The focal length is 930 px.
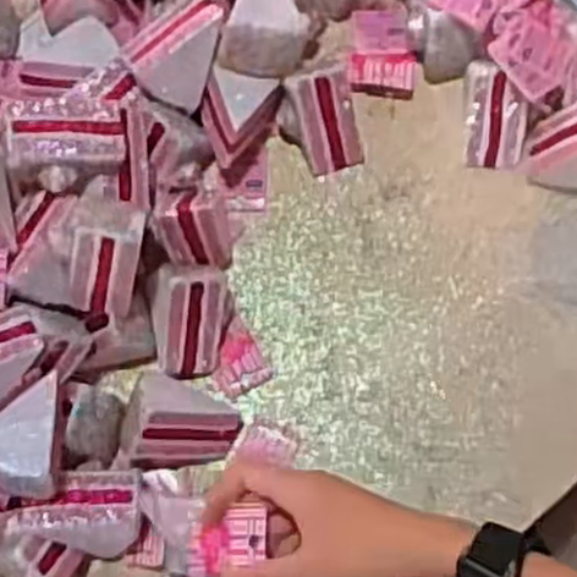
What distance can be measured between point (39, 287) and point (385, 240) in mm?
293

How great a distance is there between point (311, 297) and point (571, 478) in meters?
0.261

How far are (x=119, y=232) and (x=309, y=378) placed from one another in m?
0.209

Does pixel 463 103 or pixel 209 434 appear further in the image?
pixel 463 103

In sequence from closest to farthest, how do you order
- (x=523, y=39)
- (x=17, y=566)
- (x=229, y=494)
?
(x=229, y=494), (x=17, y=566), (x=523, y=39)

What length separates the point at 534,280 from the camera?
2.608 feet

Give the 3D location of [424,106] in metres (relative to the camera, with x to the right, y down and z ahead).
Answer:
(0.119, -0.157, 0.831)

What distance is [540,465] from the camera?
75.4cm

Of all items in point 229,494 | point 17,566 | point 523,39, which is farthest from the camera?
point 523,39

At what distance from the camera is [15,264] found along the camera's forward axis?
27.35 inches

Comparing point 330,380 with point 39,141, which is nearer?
point 39,141

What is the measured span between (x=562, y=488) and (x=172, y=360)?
1.098 ft

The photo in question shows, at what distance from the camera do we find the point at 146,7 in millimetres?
821

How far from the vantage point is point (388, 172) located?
818mm

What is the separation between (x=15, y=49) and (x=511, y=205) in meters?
0.455

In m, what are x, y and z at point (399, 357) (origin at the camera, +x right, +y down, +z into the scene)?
(0.093, 0.059, 0.784)

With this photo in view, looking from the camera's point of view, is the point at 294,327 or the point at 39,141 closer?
the point at 39,141

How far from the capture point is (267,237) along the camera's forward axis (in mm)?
799

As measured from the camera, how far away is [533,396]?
30.37 inches

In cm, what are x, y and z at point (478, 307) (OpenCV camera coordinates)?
(16.1, 1.7, 79.3)

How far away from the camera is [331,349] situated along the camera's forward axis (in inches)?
30.76

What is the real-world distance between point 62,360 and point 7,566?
6.27 inches

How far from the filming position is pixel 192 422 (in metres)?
0.728
